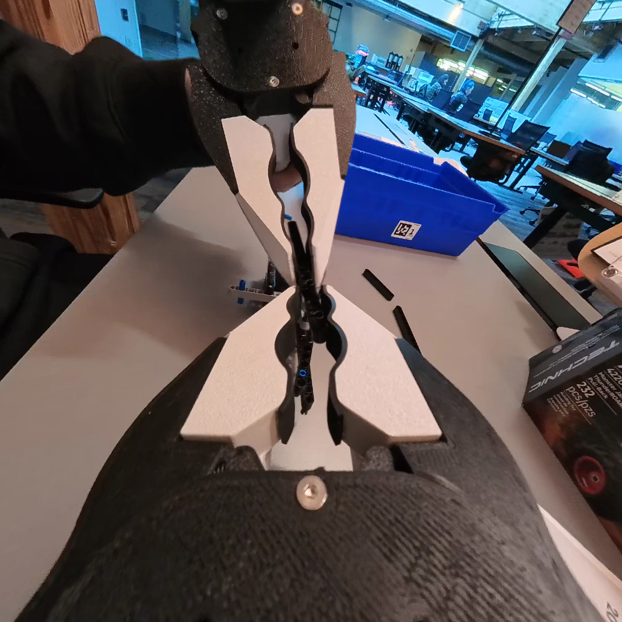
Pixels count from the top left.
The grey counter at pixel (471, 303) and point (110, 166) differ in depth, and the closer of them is point (110, 166).
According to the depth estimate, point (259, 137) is 14.6cm from the camera.
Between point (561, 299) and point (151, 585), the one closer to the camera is point (151, 585).
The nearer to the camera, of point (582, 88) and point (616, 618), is point (616, 618).
